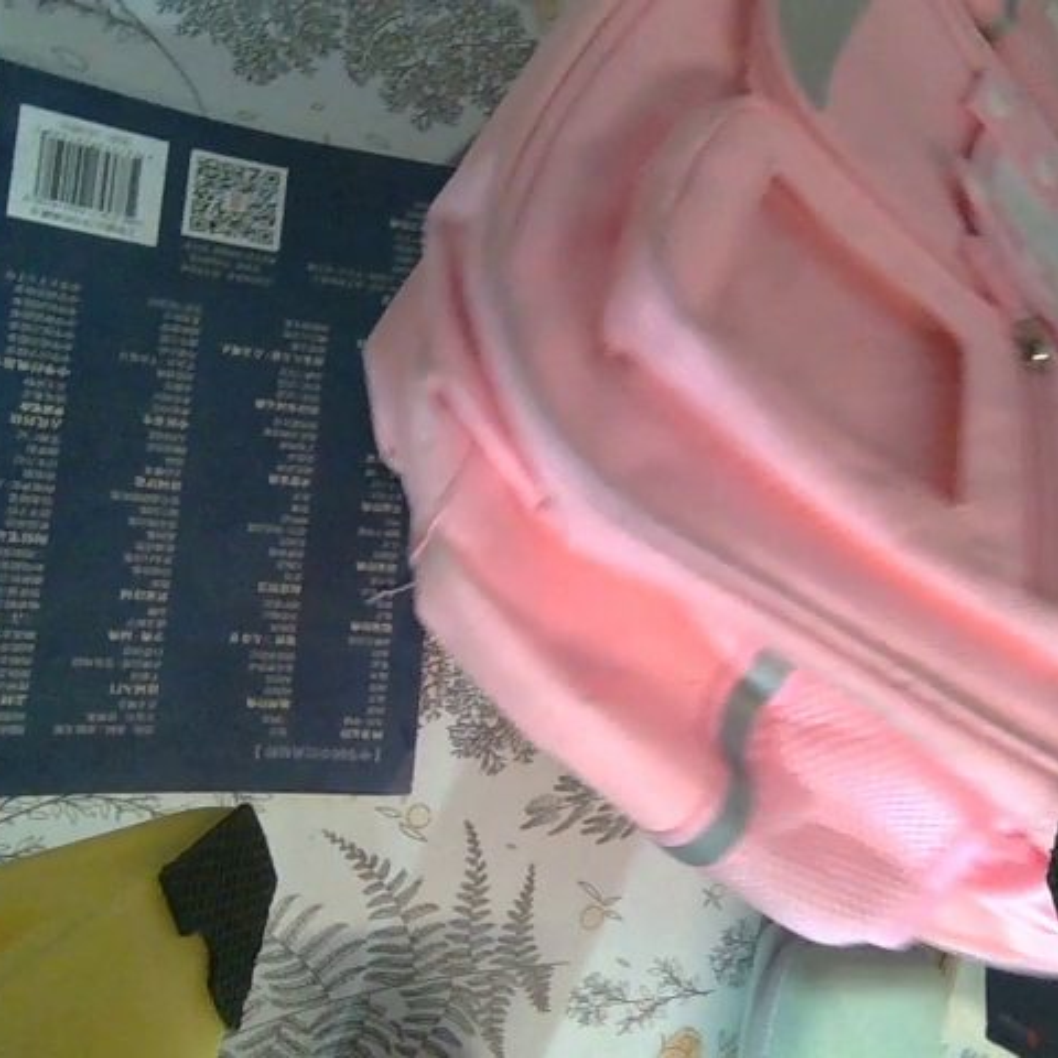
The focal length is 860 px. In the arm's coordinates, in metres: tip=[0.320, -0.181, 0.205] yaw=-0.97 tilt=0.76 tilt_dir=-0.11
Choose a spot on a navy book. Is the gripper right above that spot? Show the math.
Navy book: at (157, 441)
Spot straight below the gripper: (339, 707)
Offset right in the picture ~ -0.047 m
Offset up in the picture ~ 0.072 m
Picture right, in the arm's axes = (cos(yaw), sin(yaw)) = (cos(-0.97), sin(-0.97)) = (0.565, -0.825)
Picture up, in the arm's axes = (-sin(yaw), cos(yaw)) = (0.825, 0.565)
Move = offset right * picture right + offset up * picture up = -0.047 * (0.565, -0.825) + 0.072 * (0.825, 0.565) = (0.033, 0.079) m
Target = tip + move = (0.320, -0.181) + (0.033, 0.079) = (0.353, -0.102) m
Length of the move = sqrt(0.033**2 + 0.079**2) = 0.086 m
Lined up (within 0.02 m)? 0.086 >= 0.02, so no
